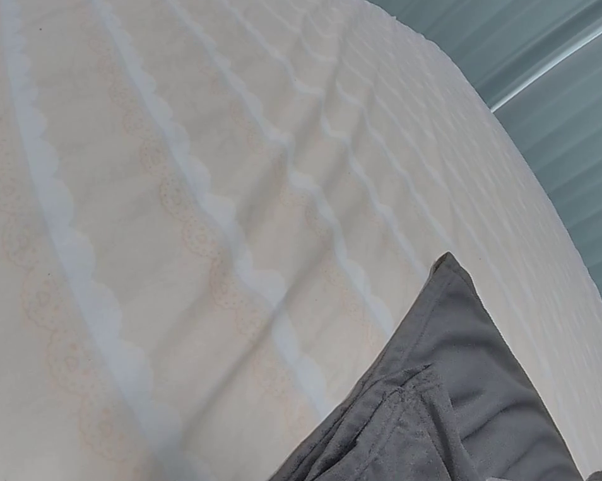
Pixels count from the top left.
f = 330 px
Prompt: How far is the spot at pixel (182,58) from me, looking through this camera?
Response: 24.7 centimetres

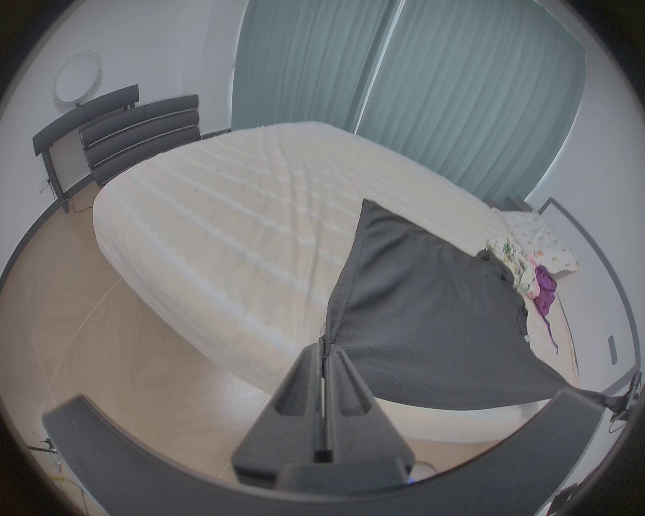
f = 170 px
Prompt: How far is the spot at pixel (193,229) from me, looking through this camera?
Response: 25.2 centimetres

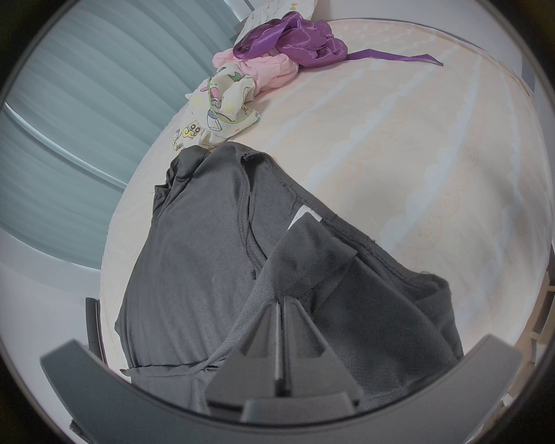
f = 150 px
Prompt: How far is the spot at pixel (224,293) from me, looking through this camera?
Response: 12.5 centimetres

